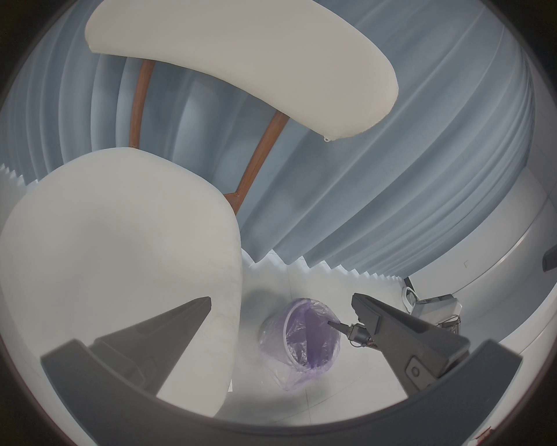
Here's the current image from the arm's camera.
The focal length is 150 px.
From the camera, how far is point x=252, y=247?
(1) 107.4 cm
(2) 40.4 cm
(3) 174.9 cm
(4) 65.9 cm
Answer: 4
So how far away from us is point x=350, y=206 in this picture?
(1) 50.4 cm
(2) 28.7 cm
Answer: 1
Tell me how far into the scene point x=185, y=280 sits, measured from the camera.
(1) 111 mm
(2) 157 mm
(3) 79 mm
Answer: 2
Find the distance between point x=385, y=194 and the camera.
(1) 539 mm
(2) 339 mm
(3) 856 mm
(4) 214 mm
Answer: 1
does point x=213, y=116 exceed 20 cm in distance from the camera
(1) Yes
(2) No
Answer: 1
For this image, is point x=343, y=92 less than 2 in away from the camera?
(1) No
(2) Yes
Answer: 1
